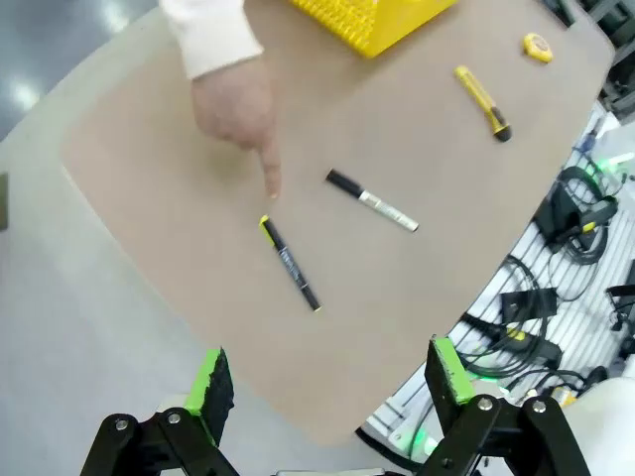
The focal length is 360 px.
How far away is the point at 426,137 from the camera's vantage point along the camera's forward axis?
0.493 metres

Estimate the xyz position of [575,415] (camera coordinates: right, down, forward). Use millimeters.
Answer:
(296, 198, 297)

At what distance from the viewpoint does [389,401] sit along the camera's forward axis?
571mm

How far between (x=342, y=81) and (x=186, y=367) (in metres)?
1.124

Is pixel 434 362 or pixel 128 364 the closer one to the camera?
pixel 434 362

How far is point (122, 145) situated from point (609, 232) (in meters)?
1.049

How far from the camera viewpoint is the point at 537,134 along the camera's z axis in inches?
20.76

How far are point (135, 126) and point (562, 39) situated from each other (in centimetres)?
89.3

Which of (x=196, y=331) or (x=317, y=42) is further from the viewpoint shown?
(x=317, y=42)

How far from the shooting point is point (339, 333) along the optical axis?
0.436 m

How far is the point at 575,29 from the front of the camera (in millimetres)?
615

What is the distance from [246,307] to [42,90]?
5.859 feet

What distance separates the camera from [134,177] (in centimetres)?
43.4

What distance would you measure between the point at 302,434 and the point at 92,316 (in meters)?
0.923

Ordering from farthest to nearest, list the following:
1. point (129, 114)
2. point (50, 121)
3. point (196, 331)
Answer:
point (50, 121), point (129, 114), point (196, 331)

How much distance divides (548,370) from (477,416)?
65.7 cm

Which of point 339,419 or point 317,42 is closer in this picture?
point 339,419

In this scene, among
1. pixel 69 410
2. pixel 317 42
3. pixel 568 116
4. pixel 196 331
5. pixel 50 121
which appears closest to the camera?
pixel 196 331

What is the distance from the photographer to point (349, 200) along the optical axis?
0.463 meters

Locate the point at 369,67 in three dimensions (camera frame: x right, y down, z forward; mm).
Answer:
(82, -265, 501)

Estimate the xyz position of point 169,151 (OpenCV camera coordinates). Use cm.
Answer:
(-19.7, -12.1, 44.5)

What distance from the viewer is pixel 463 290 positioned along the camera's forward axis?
46.5 centimetres

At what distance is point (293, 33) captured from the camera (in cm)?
49.5
